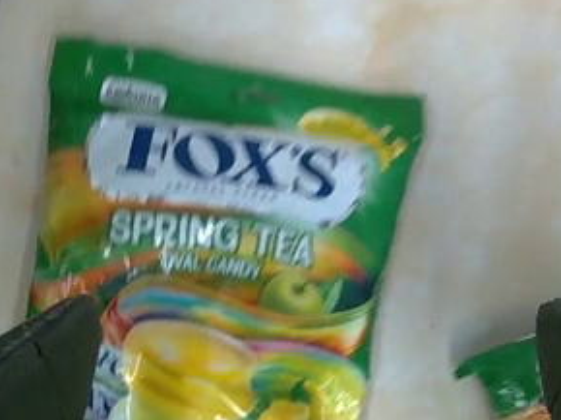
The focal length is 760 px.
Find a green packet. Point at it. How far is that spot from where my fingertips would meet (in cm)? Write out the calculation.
Where the fingertips would meet: pixel (318, 319), depth ≈ 14.9 cm
Green packet: pixel (223, 200), depth ≈ 25.7 cm
Ahead = object depth - fingertip depth = 25.7 - 14.9 = 10.8 cm
Right of the fingertips ≈ -3.1 cm
Down from the fingertips ≈ -2.6 cm
Straight-line distance = sqrt(ahead^2 + right^2 + down^2) = sqrt(10.8^2 + (-3.1)^2 + (-2.6)^2) = 11.5 cm
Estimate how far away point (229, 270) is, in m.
0.25
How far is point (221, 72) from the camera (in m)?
0.28
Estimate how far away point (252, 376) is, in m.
0.25
